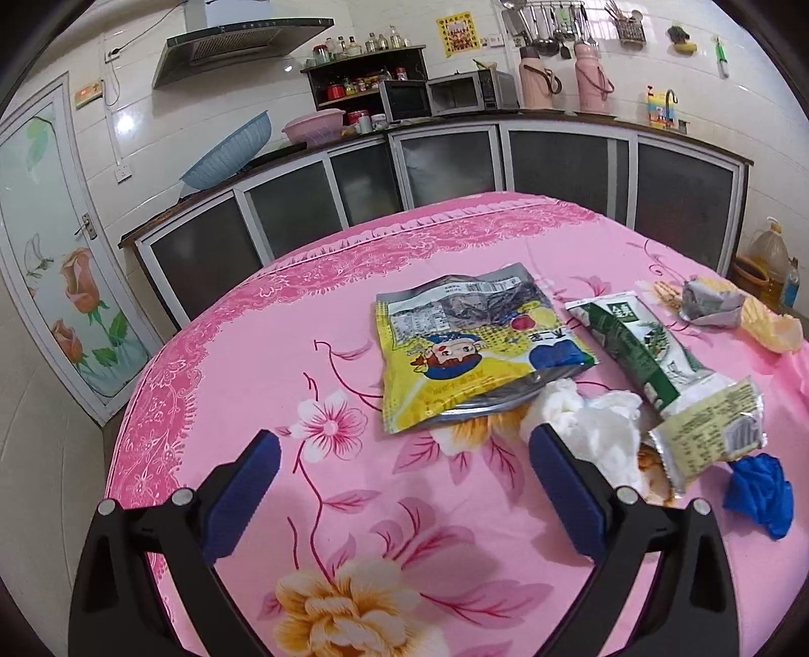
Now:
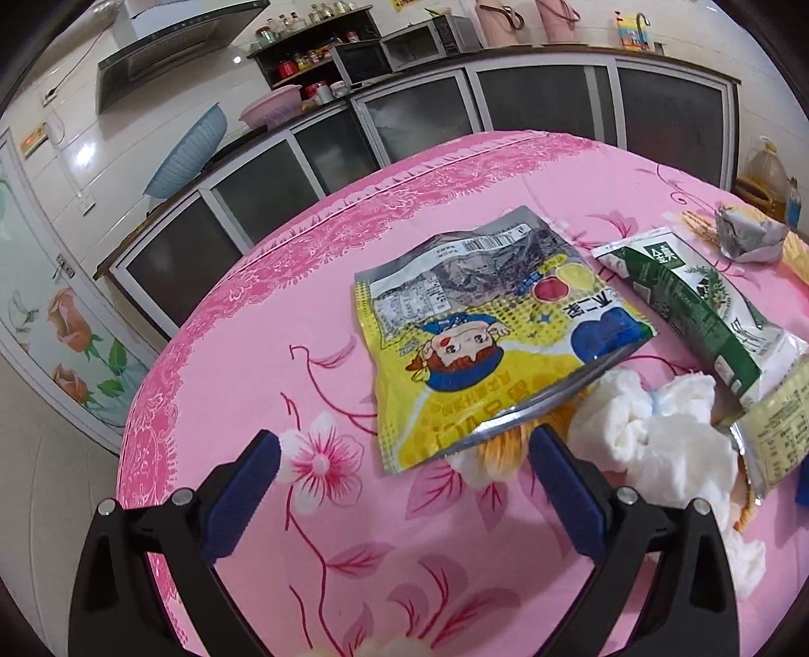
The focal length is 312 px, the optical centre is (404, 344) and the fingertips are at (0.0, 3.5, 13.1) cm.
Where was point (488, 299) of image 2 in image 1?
[477, 326]
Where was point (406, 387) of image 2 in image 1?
[408, 376]
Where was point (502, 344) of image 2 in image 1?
[482, 353]
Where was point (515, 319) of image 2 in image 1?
[494, 340]
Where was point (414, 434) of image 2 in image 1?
[411, 405]
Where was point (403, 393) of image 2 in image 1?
[406, 379]
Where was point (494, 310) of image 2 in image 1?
[480, 333]
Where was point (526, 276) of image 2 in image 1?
[508, 313]
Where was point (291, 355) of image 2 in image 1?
[315, 347]
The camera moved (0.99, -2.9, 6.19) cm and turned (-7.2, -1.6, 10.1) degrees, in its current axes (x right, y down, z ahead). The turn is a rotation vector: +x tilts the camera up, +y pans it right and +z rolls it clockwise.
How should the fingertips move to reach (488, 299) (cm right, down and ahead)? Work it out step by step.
In image 1: (477, 326)
Lens distortion: small
Corrected for the turn = (477, 326) rotated by (7.2, 1.6, -10.1) degrees = (480, 272)
Parallax in y = 272 − 299 = -27 px
Pixels from centre = 272 − 344 = -72 px
Depth = (focal length × move down − pixels from centre × move ahead) / parallax = (312 × (-2.9) − (-72) × 6.19) / (-27) = (-904.8 − (-445.68)) / (-27) = -459.12 / (-27) = 17.0 cm
Right of the camera = (x − centre x) × depth / focal length = (488 − 404) × 17.0 / 312 = 4.6 cm
Down from the camera = (y − centre y) × depth / focal length = (299 − 344) × 17.0 / 312 = -2.5 cm
From the fingertips = (right, down, depth) − fingertips = (4.6, -2.5, 17.0) − (0.0, 3.5, 13.1) = (4.6, -6.0, 3.9) cm
Between the fingers? no
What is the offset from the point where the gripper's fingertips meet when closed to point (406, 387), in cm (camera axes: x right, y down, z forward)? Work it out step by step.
In image 1: (408, 376)
Lens distortion: small
Corrected for the turn = (408, 376) rotated by (7.2, 1.6, -10.1) degrees = (419, 335)
Parallax in y = 335 − 387 = -52 px
Pixels from centre = 335 − 344 = -9 px
Depth = (focal length × move down − pixels from centre × move ahead) / parallax = (312 × (-2.9) − (-9) × 6.19) / (-52) = (-904.8 − (-55.71)) / (-52) = -849.09 / (-52) = 16.3 cm
Right of the camera = (x − centre x) × depth / focal length = (406 − 404) × 16.3 / 312 = 0.1 cm
Down from the camera = (y − centre y) × depth / focal length = (387 − 344) × 16.3 / 312 = 2.2 cm
From the fingertips = (right, down, depth) − fingertips = (0.1, 2.2, 16.3) − (0.0, 3.5, 13.1) = (0.1, -1.3, 3.2) cm
Between the fingers? no
